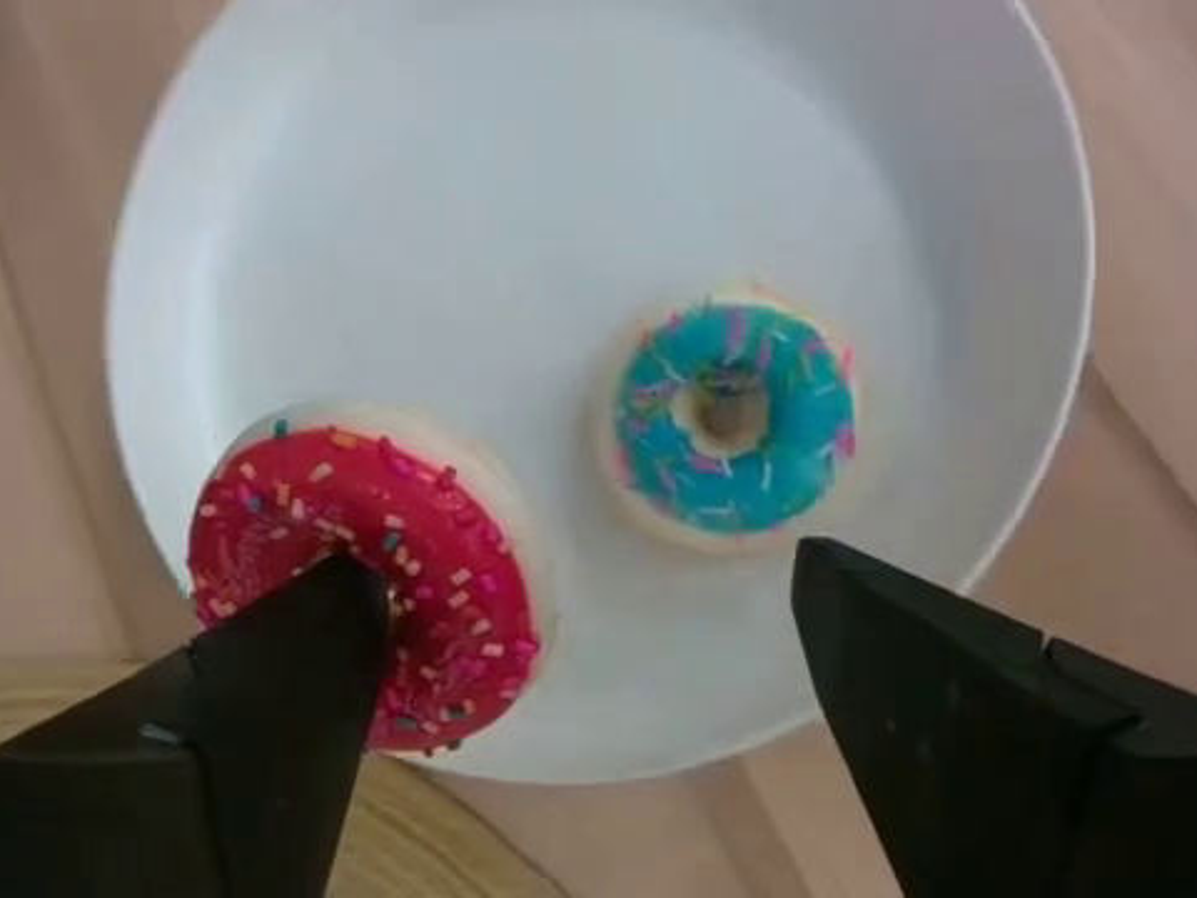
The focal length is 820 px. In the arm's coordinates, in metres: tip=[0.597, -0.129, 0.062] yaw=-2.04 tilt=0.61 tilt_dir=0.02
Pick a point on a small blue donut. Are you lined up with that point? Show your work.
Small blue donut: pixel (736, 417)
Where the gripper would land if it went straight down: (671, 584)
Gap right in the picture ≈ 0.014 m
Gap up in the picture ≈ 0.030 m
Picture right, in the arm's axes = (cos(yaw), sin(yaw)) = (cos(-2.04), sin(-2.04)) = (-0.452, -0.892)
Picture up, in the arm's axes = (-sin(yaw), cos(yaw)) = (0.892, -0.452)
Move = gap right × picture right + gap up × picture up = 0.014 × (-0.452, -0.892) + 0.030 × (0.892, -0.452) = (0.020, -0.026) m
Target = tip + move = (0.597, -0.129) + (0.020, -0.026) = (0.617, -0.155) m
Distance to move = √(0.020² + (-0.026)²) = 0.033 m
Lined up (within 0.02 m)? 0.033 ≥ 0.02, so no
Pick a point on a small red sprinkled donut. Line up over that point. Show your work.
Small red sprinkled donut: pixel (455, 569)
Where the gripper would land if it went straight down: (671, 584)
Gap right in the picture ≈ -0.014 m
Gap up in the picture ≈ 0.002 m
Picture right, in the arm's axes = (cos(yaw), sin(yaw)) = (cos(-2.04), sin(-2.04)) = (-0.452, -0.892)
Picture up, in the arm's axes = (-sin(yaw), cos(yaw)) = (0.892, -0.452)
Move = gap right × picture right + gap up × picture up = -0.014 × (-0.452, -0.892) + 0.002 × (0.892, -0.452) = (0.008, 0.012) m
Target = tip + move = (0.597, -0.129) + (0.008, 0.012) = (0.605, -0.117) m
Distance to move = √(0.008² + 0.012²) = 0.014 m
Lined up before the move (within 0.02 m)? 0.014 < 0.02, so yes
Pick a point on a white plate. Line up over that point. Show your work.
White plate: pixel (487, 153)
Where the gripper would land if it went straight down: (671, 584)
Gap right in the picture ≈ -0.039 m
Gap up in the picture ≈ 0.098 m
Picture right, in the arm's axes = (cos(yaw), sin(yaw)) = (cos(-2.04), sin(-2.04)) = (-0.452, -0.892)
Picture up, in the arm's axes = (-sin(yaw), cos(yaw)) = (0.892, -0.452)
Move = gap right × picture right + gap up × picture up = -0.039 × (-0.452, -0.892) + 0.098 × (0.892, -0.452) = (0.105, -0.010) m
Target = tip + move = (0.597, -0.129) + (0.105, -0.010) = (0.702, -0.139) m
Distance to move = √(0.105² + (-0.010)²) = 0.105 m
Lined up before the move (within 0.02 m)? 0.105 ≥ 0.02, so no
